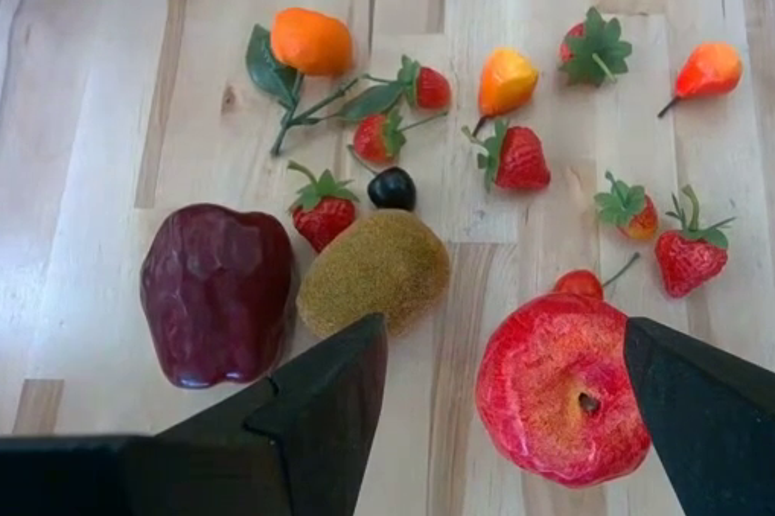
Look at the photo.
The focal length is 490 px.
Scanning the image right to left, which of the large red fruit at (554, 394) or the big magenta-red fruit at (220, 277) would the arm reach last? The big magenta-red fruit
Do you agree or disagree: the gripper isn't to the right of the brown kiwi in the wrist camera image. Disagree
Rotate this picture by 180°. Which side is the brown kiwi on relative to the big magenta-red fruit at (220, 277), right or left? Left
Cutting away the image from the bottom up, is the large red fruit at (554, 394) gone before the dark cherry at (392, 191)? Yes
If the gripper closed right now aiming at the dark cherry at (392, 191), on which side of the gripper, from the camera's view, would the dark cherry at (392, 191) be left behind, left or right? Left
